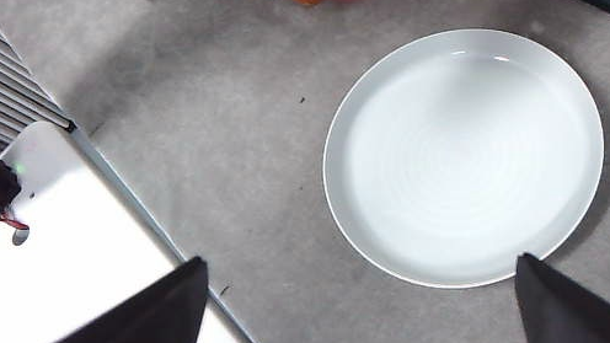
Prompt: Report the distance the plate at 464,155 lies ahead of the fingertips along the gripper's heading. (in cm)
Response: 24.5 cm

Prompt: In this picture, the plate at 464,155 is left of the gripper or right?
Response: Right

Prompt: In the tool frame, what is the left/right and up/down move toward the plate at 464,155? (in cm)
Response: Right 7.0 cm / down 7.5 cm

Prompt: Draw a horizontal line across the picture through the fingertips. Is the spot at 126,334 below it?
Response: Yes

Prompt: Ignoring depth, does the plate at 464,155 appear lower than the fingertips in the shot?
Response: No

